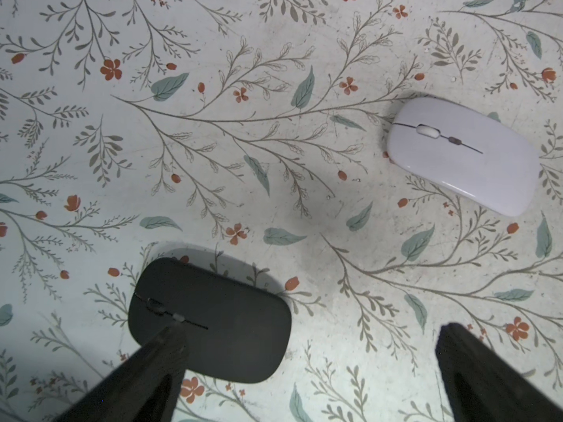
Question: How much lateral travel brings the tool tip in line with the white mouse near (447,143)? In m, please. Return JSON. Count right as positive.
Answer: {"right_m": 0.095}

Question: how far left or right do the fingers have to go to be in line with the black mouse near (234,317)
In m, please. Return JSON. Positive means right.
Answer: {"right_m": -0.049}

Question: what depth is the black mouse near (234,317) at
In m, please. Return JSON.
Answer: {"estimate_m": 0.174}

